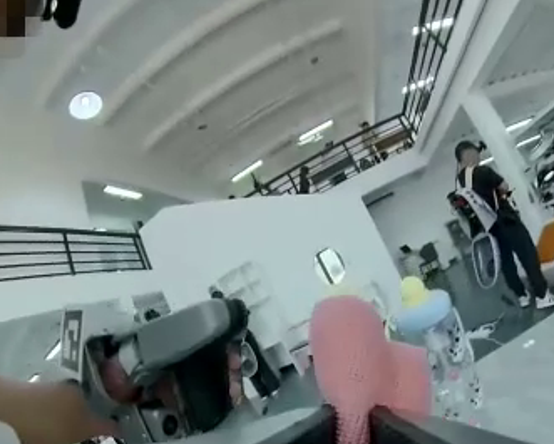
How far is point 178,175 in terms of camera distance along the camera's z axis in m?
6.829

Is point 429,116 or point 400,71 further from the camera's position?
point 400,71

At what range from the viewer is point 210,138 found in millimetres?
6611

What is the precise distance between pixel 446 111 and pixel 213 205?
4044mm

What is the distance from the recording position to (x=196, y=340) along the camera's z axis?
16.9 cm

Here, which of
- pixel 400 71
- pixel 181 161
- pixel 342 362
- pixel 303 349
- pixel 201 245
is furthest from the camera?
pixel 181 161

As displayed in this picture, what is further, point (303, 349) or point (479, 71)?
point (303, 349)

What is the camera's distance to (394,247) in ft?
16.818

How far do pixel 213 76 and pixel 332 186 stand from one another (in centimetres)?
335.6

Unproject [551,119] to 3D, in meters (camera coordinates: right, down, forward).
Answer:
(2.702, -1.321, 1.689)

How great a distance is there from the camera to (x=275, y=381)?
10.382 feet

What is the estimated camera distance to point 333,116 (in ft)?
22.897

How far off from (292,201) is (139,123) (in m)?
3.915

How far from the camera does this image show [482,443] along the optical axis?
0.127 ft

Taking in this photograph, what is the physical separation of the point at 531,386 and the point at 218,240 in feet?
14.270

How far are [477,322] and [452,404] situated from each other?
8.359 ft

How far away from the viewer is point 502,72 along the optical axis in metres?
2.686

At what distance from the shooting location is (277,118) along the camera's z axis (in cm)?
667.7

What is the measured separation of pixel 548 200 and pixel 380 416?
346.3cm

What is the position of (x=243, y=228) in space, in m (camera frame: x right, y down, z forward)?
(-0.545, 0.102, 4.272)

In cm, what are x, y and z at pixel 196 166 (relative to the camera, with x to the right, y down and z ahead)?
(-219.7, -152.4, 725.5)

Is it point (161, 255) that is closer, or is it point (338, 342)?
point (338, 342)

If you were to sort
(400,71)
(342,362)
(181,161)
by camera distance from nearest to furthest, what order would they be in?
(342,362)
(400,71)
(181,161)
